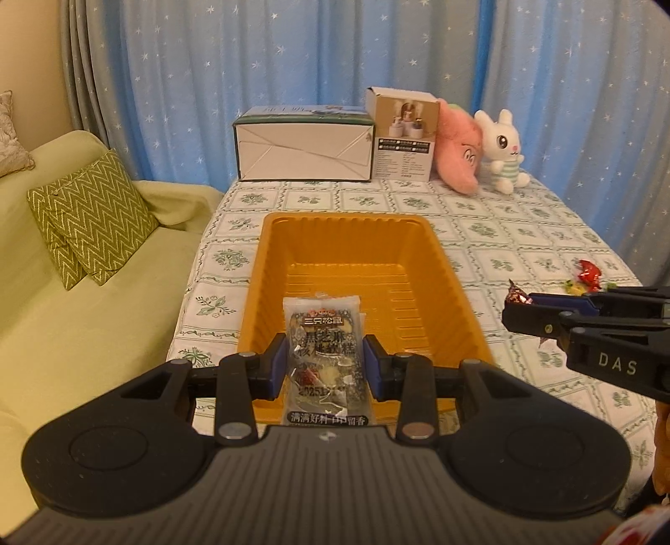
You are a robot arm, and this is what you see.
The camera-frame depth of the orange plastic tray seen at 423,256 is 374mm.
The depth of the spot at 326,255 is 416mm.
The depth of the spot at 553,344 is 311mm.
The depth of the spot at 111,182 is 888mm.
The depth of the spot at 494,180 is 614mm.
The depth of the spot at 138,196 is 1004mm.
